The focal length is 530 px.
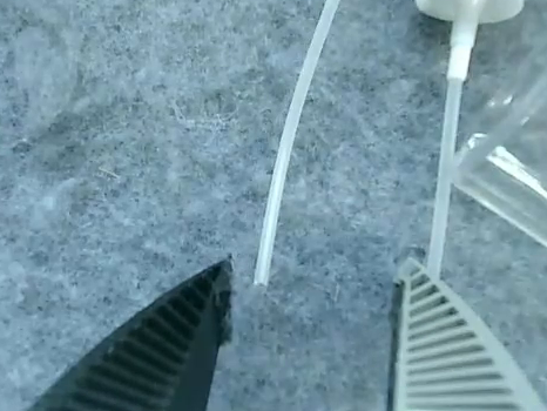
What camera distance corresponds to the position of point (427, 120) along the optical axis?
15.1 cm

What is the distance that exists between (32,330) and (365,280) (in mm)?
97

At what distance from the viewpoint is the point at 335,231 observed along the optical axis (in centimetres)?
15.0

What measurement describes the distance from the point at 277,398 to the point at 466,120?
9.3 cm

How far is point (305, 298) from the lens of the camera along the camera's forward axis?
14.9 cm

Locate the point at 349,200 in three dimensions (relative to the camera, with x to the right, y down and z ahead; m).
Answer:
(0.021, -0.002, 0.150)

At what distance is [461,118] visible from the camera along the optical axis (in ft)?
0.494

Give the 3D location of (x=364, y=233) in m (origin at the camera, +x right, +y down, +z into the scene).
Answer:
(0.025, 0.008, 0.150)

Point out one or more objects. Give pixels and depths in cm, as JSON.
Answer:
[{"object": "thin dip tube", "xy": [297, 110], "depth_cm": 15.2}]

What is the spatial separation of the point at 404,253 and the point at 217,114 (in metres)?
0.066

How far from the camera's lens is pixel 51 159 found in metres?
0.156

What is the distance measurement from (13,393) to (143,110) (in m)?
0.090

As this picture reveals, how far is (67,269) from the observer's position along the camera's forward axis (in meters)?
0.152

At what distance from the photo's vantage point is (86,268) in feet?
0.499

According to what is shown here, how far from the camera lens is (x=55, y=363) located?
150 mm
